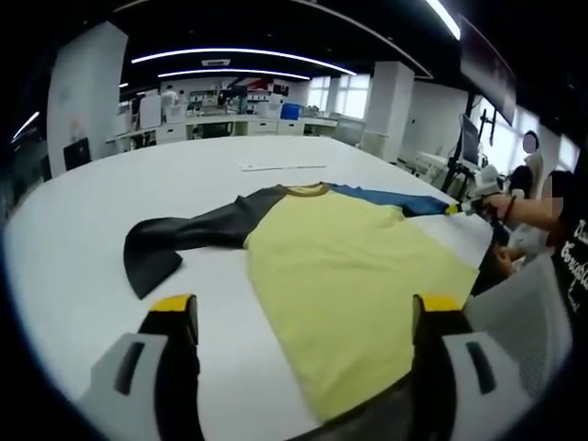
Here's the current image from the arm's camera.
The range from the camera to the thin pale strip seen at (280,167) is 60.7 cm.
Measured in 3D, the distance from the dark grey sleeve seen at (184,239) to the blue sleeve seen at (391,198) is 50.2 cm.
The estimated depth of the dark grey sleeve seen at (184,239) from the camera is 25.6 cm.
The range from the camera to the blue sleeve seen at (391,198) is 50.0 cm.
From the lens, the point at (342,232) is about 34.2 cm away.
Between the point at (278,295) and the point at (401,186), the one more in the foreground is the point at (278,295).
